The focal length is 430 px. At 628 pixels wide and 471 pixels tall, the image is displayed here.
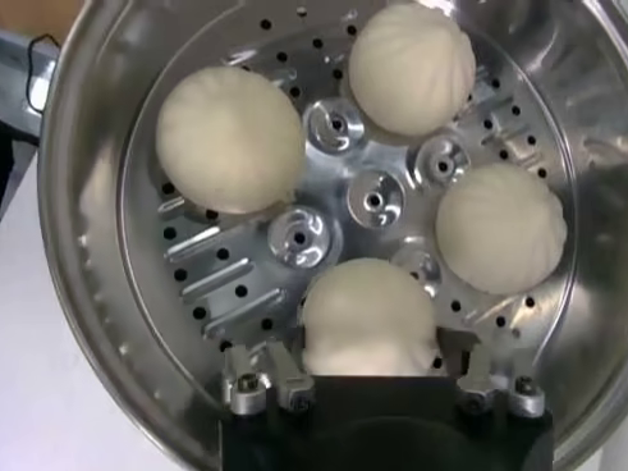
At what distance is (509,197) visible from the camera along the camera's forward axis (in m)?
0.22

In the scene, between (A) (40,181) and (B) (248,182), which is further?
(B) (248,182)

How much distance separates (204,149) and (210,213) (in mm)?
46

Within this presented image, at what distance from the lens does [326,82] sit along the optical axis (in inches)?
10.30

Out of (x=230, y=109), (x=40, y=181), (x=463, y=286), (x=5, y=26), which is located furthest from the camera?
(x=5, y=26)

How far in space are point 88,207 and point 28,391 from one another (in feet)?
0.82

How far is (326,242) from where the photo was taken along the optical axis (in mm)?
249

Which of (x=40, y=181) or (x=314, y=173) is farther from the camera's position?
(x=314, y=173)

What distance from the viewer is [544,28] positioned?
9.50 inches

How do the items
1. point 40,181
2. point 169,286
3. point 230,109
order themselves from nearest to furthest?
point 40,181
point 230,109
point 169,286

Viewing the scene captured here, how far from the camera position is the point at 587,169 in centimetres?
25.5

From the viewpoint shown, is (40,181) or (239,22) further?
(239,22)

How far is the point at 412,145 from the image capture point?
0.26m

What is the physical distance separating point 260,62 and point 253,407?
0.20 meters

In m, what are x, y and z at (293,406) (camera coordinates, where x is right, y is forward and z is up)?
(-0.007, 0.144, -0.058)

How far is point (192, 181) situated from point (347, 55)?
0.419 ft

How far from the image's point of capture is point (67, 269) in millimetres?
164

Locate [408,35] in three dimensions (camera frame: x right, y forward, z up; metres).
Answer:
(0.051, 0.223, 0.107)

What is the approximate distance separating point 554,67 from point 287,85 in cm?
16.7

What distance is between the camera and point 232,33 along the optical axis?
259 millimetres

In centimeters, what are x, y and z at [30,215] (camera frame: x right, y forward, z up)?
(-23.6, 37.5, 1.6)

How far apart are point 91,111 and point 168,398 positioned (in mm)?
123

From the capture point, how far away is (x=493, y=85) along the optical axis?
27.6 cm
